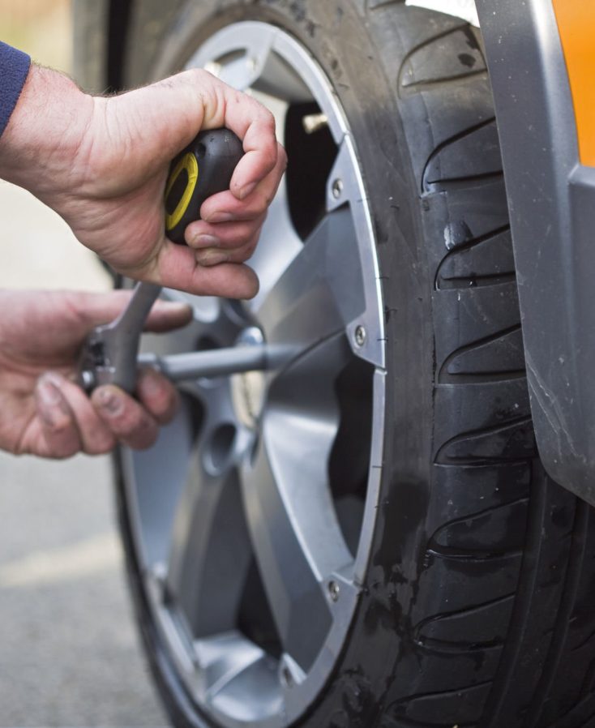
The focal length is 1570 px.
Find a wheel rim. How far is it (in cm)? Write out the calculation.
Location: (273, 430)
Edge pixels: (239, 722), (312, 61)
Apparent size = sqrt((312 - 239)**2 + (722 - 61)**2) = 665 px
Physical size ~ 44.7 cm
Distance from the camera = focal length * physical size / apparent size = 1570 * 44.7 / 665 = 105.5 cm
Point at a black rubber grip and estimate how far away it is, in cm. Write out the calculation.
Location: (199, 177)
Edge pixels: (165, 233), (228, 129)
Apparent size = sqrt((228 - 165)**2 + (233 - 129)**2) = 122 px
Physical size ~ 6.8 cm
Distance from the camera = focal length * physical size / apparent size = 1570 * 6.8 / 122 = 87.5 cm
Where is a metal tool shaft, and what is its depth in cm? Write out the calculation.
Location: (207, 362)
Edge pixels: (141, 366), (267, 357)
Apparent size = sqrt((267 - 141)**2 + (366 - 357)**2) = 126 px
Physical size ~ 8.7 cm
Distance from the camera = focal length * physical size / apparent size = 1570 * 8.7 / 126 = 108.4 cm
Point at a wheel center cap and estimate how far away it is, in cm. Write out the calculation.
Location: (249, 385)
Edge pixels: (247, 426), (250, 327)
Apparent size = sqrt((250 - 247)**2 + (426 - 327)**2) = 99 px
Physical size ~ 7.2 cm
Distance from the camera = focal length * physical size / apparent size = 1570 * 7.2 / 99 = 114.2 cm
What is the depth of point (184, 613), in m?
1.245
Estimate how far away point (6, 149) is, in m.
0.880
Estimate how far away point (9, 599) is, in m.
1.430
